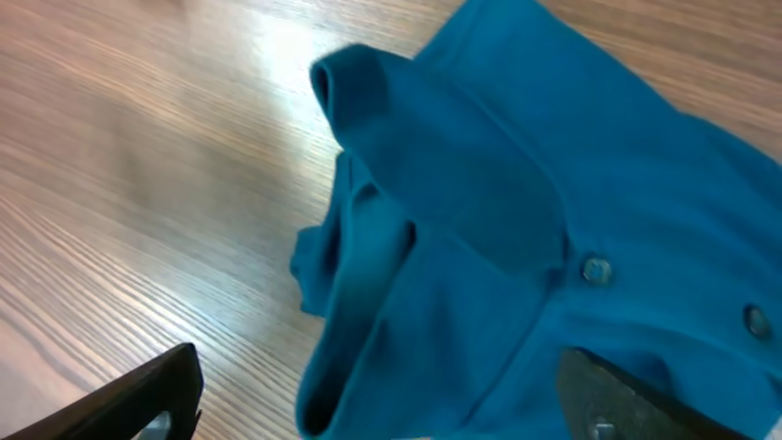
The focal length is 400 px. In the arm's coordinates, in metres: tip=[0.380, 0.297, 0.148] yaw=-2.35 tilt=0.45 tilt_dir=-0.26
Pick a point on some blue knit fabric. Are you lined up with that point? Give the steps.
Blue knit fabric: at (444, 282)
Where the gripper would land: (434, 287)
Offset right in the image ~ 0.005 m
Offset up in the image ~ 0.002 m
Image right, in the arm's axes = (cos(yaw), sin(yaw)) = (cos(-2.35), sin(-2.35)) = (-0.703, -0.711)
Image up, in the arm's axes = (-sin(yaw), cos(yaw)) = (0.711, -0.703)
Move = offset right * image right + offset up * image up = 0.005 * (-0.703, -0.711) + 0.002 * (0.711, -0.703) = (-0.002, -0.005) m
Target = tip + move = (0.380, 0.297) + (-0.002, -0.005) = (0.378, 0.292) m
Distance to move = sqrt((-0.002)**2 + (-0.005)**2) = 0.005 m
Lined up (within 0.02 m)? 0.005 < 0.02, so yes
